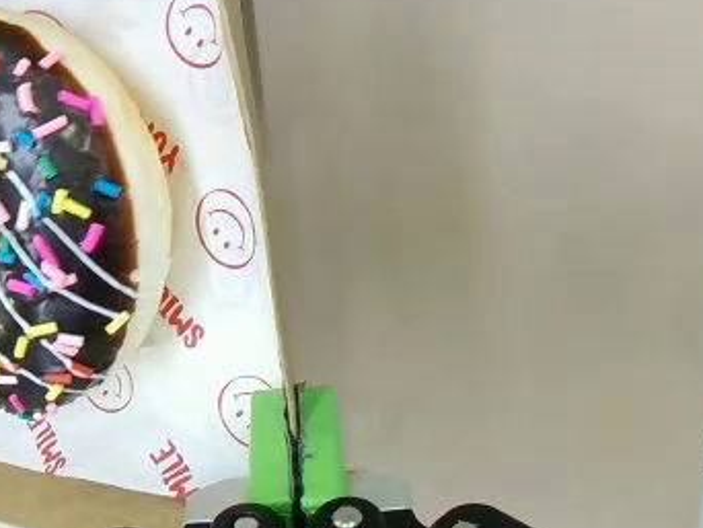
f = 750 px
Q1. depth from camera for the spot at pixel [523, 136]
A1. about 37.7 cm

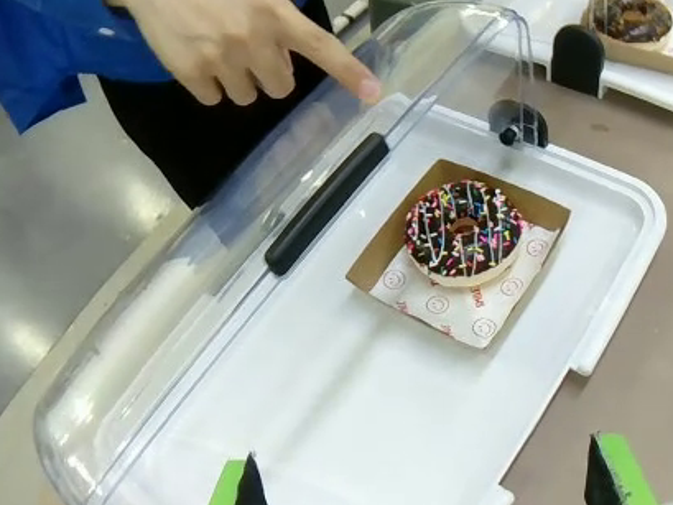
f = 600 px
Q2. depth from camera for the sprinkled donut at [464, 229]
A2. about 47.1 cm

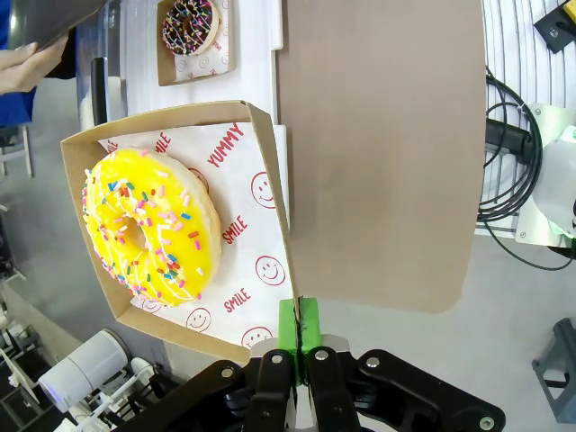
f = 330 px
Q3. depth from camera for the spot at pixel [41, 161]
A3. about 231.2 cm

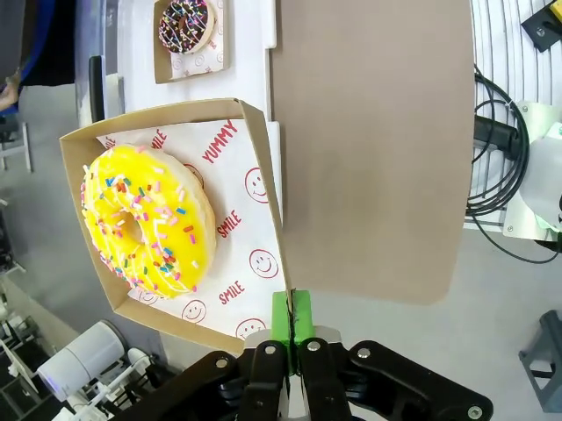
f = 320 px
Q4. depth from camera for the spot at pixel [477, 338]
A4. about 126.9 cm

